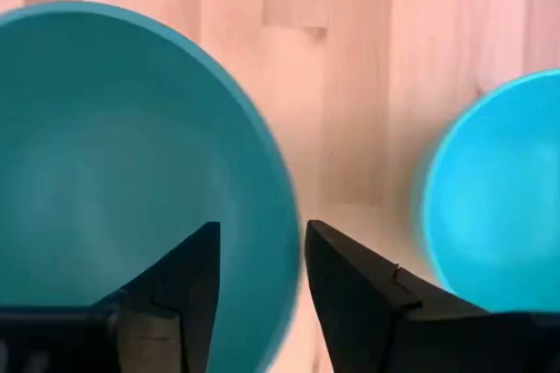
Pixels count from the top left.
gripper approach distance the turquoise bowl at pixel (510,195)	0.140 m
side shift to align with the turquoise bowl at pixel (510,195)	Right by 0.191 m
